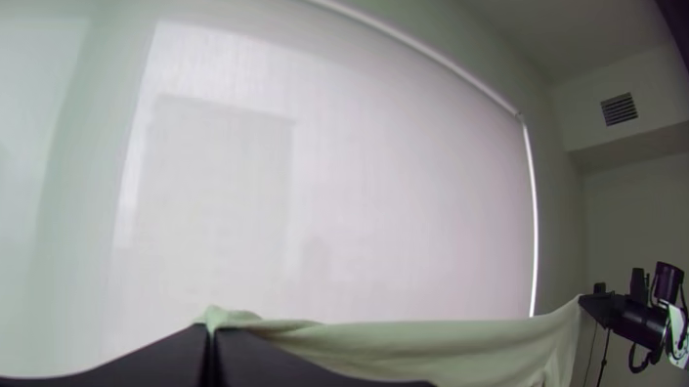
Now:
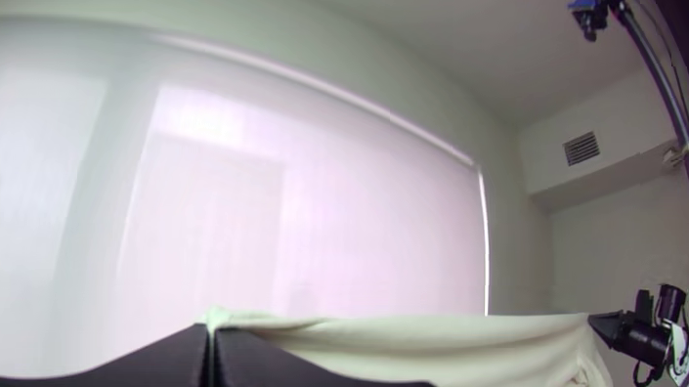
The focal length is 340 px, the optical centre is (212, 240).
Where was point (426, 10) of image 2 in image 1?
out of view
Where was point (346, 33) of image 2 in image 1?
out of view
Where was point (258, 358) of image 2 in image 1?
on the gripper
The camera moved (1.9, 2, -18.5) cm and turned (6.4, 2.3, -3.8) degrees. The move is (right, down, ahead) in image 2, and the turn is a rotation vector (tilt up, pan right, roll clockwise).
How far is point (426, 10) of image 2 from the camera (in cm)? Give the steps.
Same point in image 1: out of view, so can't triangulate
Depth by eye ≈ 80.8 cm
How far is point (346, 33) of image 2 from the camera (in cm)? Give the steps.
Same point in image 1: out of view, so can't triangulate
Depth by eye ≈ 92.2 cm
